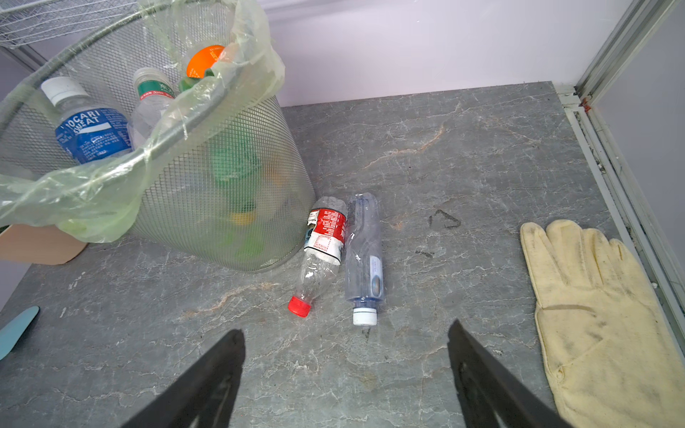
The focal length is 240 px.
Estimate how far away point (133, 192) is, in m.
0.170
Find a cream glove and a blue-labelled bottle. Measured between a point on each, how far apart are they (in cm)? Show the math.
Cream glove: at (614, 370), depth ≈ 27.1 cm
Blue-labelled bottle: at (365, 293), depth ≈ 31.9 cm
Offset in the image plane ≈ 28.5 cm
Depth offset = 31.9 − 27.1 = 4.8 cm
Total distance = √(offset in the image plane² + depth offset²) = √(28.5² + 4.8²) = 28.9 cm
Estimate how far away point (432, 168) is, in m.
0.445
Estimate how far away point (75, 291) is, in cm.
47.3
